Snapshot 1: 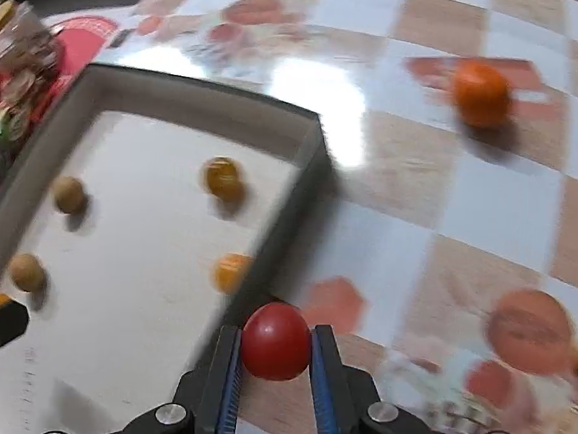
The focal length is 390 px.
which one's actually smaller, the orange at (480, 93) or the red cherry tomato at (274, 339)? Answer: the red cherry tomato
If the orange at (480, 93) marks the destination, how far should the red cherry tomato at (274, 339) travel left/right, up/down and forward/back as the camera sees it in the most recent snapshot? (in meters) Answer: 0.111 m to the right, 0.107 m up, 0.069 m forward
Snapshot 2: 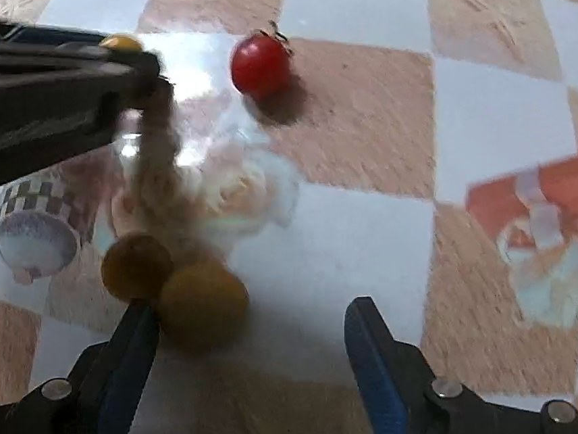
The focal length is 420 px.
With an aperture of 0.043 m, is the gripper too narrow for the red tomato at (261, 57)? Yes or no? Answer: no
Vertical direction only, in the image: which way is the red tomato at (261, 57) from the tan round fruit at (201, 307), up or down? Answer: up
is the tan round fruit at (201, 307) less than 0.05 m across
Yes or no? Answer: yes
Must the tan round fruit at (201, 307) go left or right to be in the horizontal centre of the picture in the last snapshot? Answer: right
